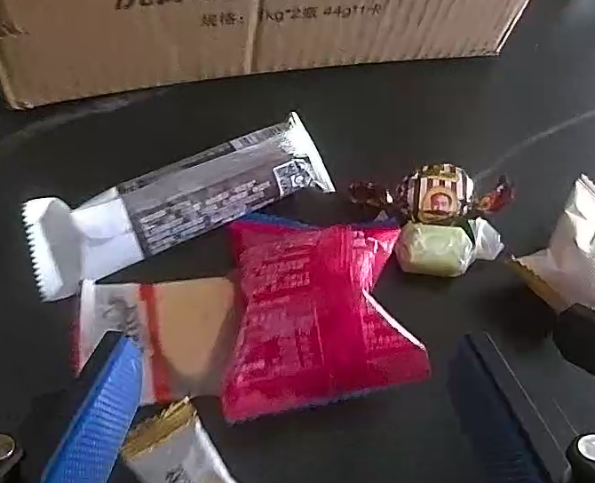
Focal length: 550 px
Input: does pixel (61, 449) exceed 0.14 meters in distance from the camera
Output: no
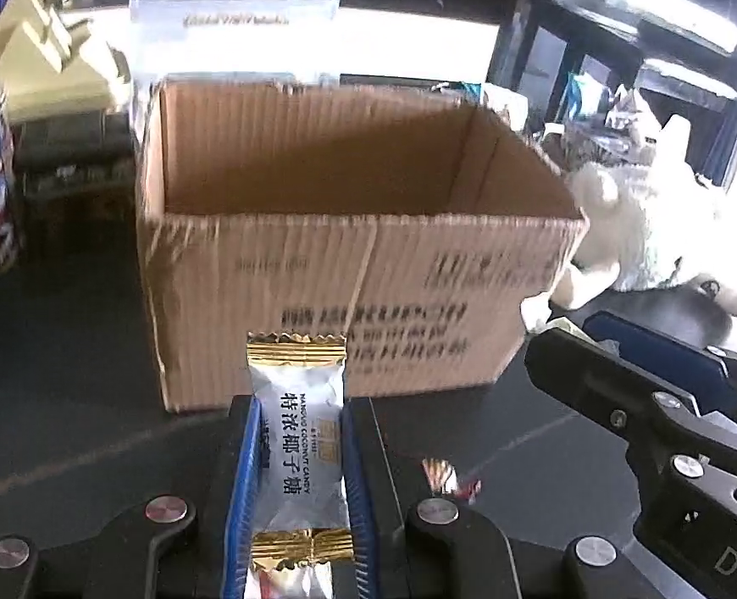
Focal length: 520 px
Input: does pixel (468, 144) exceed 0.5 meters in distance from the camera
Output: no
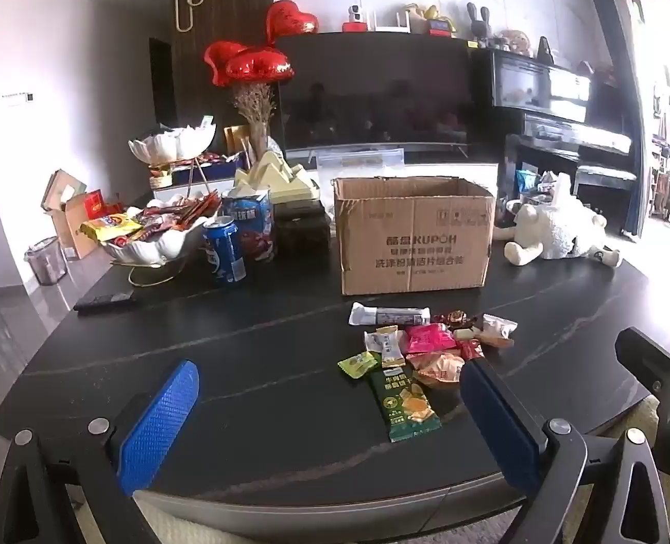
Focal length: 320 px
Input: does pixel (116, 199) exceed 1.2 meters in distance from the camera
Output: yes
